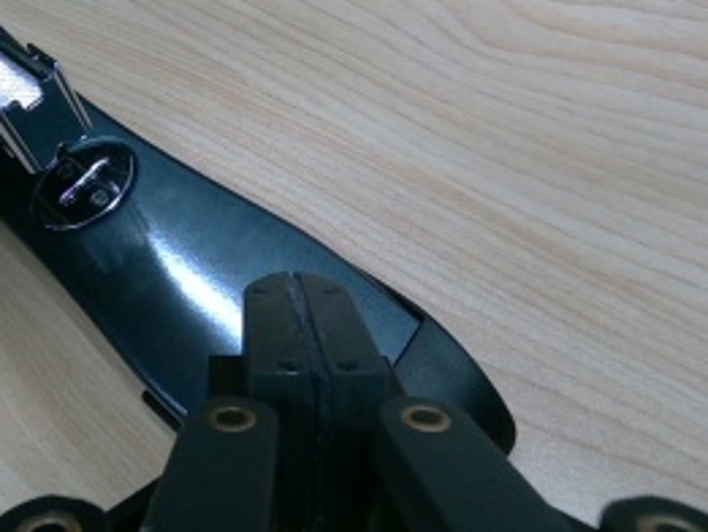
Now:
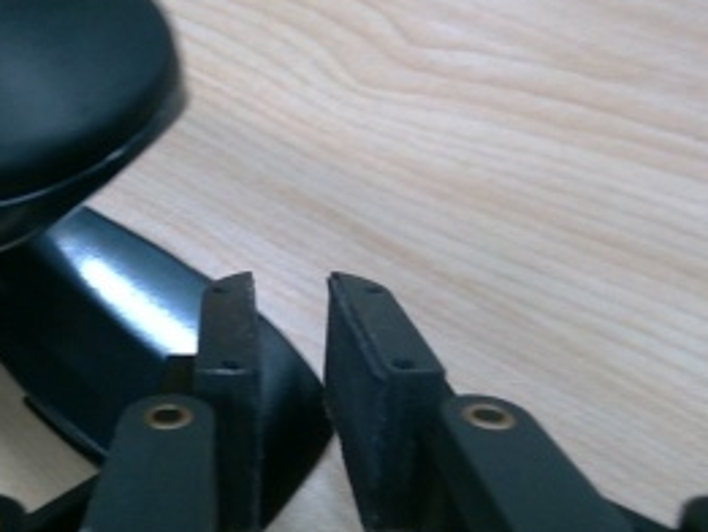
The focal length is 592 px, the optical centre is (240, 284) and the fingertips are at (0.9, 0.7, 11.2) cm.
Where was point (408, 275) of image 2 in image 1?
[554, 272]
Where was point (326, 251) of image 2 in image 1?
[456, 240]
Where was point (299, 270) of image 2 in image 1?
[425, 261]
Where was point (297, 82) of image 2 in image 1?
[410, 43]
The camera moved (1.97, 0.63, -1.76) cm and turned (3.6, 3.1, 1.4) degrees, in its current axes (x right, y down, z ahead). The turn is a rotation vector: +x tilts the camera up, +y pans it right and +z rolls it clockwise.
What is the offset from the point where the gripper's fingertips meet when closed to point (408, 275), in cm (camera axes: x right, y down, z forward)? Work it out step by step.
In image 1: (554, 272)
Lens distortion: small
Corrected for the turn = (554, 272) rotated by (-3.6, -3.1, -1.4) degrees = (514, 302)
Shift in x = 514 − 408 = 106 px
Pixels from centre = 514 − 240 = 274 px
Depth = (focal length × move right − pixels from centre × move ahead) / shift = (592 × 1.97 − 274 × (-1.76)) / 106 = (1166.24 − (-482.24)) / 106 = 1648.48 / 106 = 15.6 cm
Right of the camera = (x − centre x) × depth / focal length = (408 − 240) × 15.6 / 592 = 4.4 cm
Down from the camera = (y − centre y) × depth / focal length = (275 − 284) × 15.6 / 592 = -0.2 cm
From the fingertips = (right, down, depth) − fingertips = (4.4, -0.2, 15.6) − (0.9, 0.7, 11.2) = (3.5, -0.9, 4.4) cm
Is that point where the fingertips would close? no
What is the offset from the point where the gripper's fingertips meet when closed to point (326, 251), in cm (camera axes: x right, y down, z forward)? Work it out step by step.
In image 1: (456, 240)
Lens distortion: small
Corrected for the turn = (456, 240) rotated by (-3.6, -3.1, -1.4) degrees = (419, 273)
Shift in x = 419 − 326 = 93 px
Pixels from centre = 419 − 240 = 179 px
Depth = (focal length × move right − pixels from centre × move ahead) / shift = (592 × 1.97 − 179 × (-1.76)) / 93 = (1166.24 − (-315.04)) / 93 = 1481.28 / 93 = 15.9 cm
Right of the camera = (x − centre x) × depth / focal length = (326 − 240) × 15.9 / 592 = 2.3 cm
Down from the camera = (y − centre y) × depth / focal length = (251 − 284) × 15.9 / 592 = -0.9 cm
From the fingertips = (right, down, depth) − fingertips = (2.3, -0.9, 15.9) − (0.9, 0.7, 11.2) = (1.4, -1.6, 4.7) cm
Is that point where the fingertips would close? no
